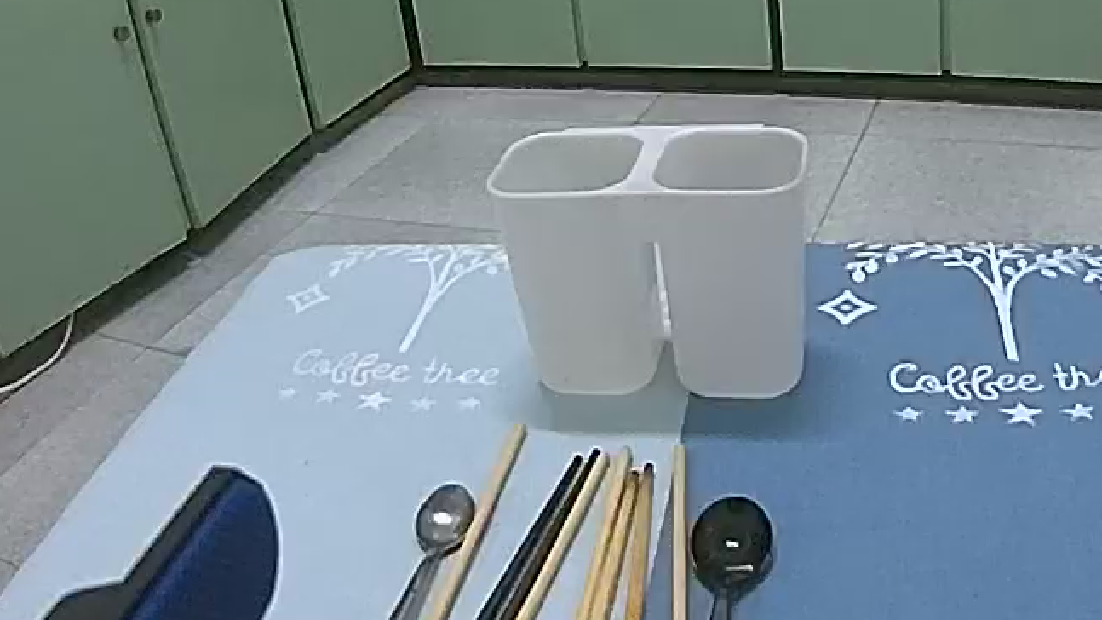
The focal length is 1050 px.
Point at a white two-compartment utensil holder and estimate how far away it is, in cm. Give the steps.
Location: (642, 239)
Edges: (510, 262), (801, 262)
Size in the image = 801 - 510 = 291 px
Physical size: about 14.3 cm
Depth = focal length * physical size / size in the image = 1050 * 14.3 / 291 = 51.6 cm
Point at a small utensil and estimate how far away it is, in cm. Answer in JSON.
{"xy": [445, 516], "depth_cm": 45.7}
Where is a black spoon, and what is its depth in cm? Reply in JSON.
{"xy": [728, 539], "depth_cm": 42.6}
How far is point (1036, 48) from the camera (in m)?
2.076
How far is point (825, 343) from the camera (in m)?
0.568
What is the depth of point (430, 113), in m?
2.413
